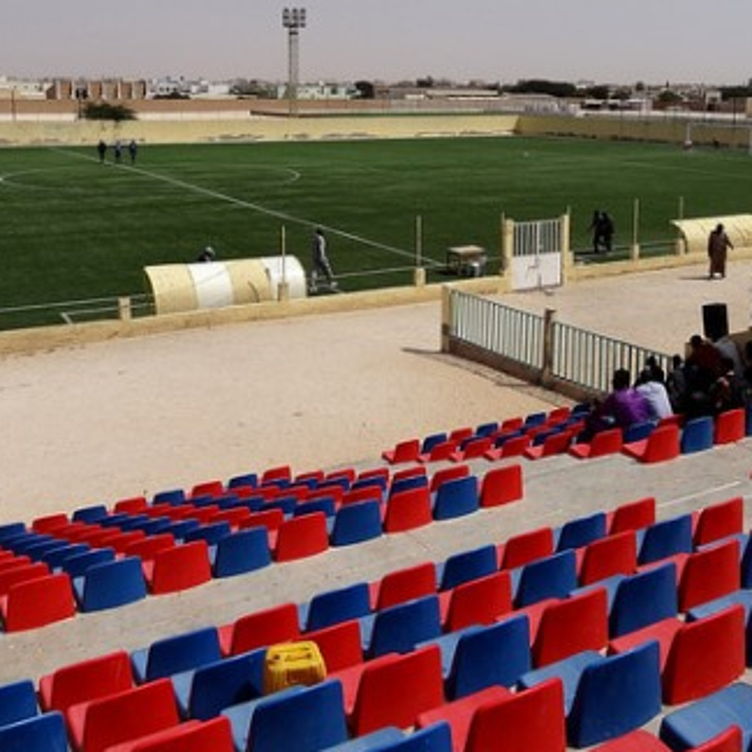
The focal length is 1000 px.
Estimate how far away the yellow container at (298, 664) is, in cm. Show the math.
Endpoints: (262, 671), (327, 671)
True size ≈ 32.9 cm
Apparent size = 327 - 262 = 65 px
Distance from the camera = focal length · true size / apparent size = 1000 · 32.9 / 65 = 506.2 cm
